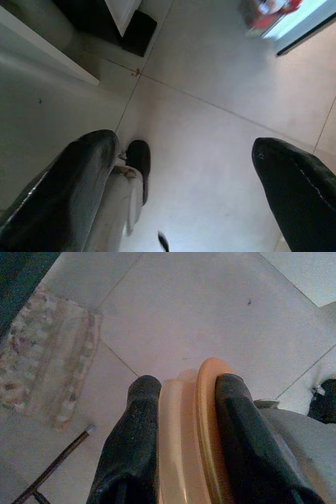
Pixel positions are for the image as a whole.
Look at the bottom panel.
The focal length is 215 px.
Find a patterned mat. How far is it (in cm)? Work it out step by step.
Location: (41, 356)
Endpoints: (24, 415), (65, 298)
Span in the image = √((65 - 24)² + (415 - 298)²) = 124 px
True span ≈ 38.8 cm
Depth = focal length · true span / span in the image = 215 · 38.8 / 124 = 67.3 cm
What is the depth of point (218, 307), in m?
0.604
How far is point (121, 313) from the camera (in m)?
0.636
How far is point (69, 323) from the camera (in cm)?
63.5
